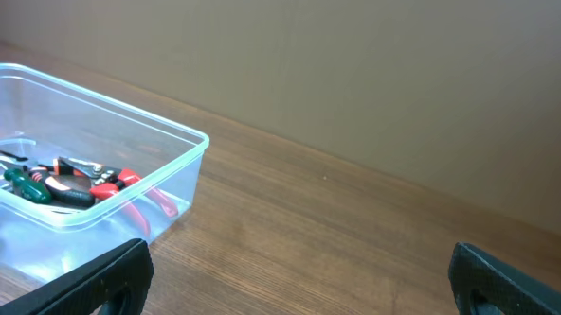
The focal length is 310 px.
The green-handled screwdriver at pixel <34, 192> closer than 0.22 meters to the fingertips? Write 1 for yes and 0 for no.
0
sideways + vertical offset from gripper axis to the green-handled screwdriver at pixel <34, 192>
0.281 meters left, then 0.109 meters down
